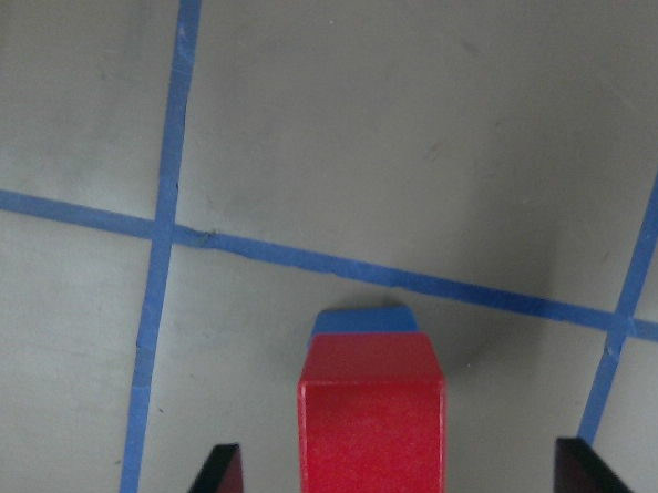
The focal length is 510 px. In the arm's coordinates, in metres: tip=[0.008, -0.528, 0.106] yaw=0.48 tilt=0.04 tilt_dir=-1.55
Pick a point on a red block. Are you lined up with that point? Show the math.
Red block: at (370, 388)
Where the gripper would land: (394, 446)
Error right in the picture ~ -0.008 m
Error up in the picture ~ 0.020 m
Picture right, in the arm's axes = (cos(yaw), sin(yaw)) = (cos(0.48), sin(0.48)) = (0.887, 0.462)
Picture up, in the arm's axes = (-sin(yaw), cos(yaw)) = (-0.462, 0.887)
Move = error right * picture right + error up * picture up = -0.008 * (0.887, 0.462) + 0.020 * (-0.462, 0.887) = (-0.016, 0.014) m
New position = tip + move = (0.008, -0.528) + (-0.016, 0.014) = (-0.008, -0.514) m
Length of the move = sqrt((-0.016)**2 + 0.014**2) = 0.021 m
Lined up (within 0.02 m)? 0.021 >= 0.02, so no
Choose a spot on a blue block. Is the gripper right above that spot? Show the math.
Blue block: at (390, 318)
Where the gripper would land: (394, 446)
Error right in the picture ~ 0.002 m
Error up in the picture ~ 0.024 m
Picture right, in the arm's axes = (cos(yaw), sin(yaw)) = (cos(0.48), sin(0.48)) = (0.887, 0.462)
Picture up, in the arm's axes = (-sin(yaw), cos(yaw)) = (-0.462, 0.887)
Move = error right * picture right + error up * picture up = 0.002 * (0.887, 0.462) + 0.024 * (-0.462, 0.887) = (-0.009, 0.022) m
New position = tip + move = (0.008, -0.528) + (-0.009, 0.022) = (-0.001, -0.506) m
Length of the move = sqrt((-0.009)**2 + 0.022**2) = 0.024 m
Lined up (within 0.02 m)? 0.024 >= 0.02, so no
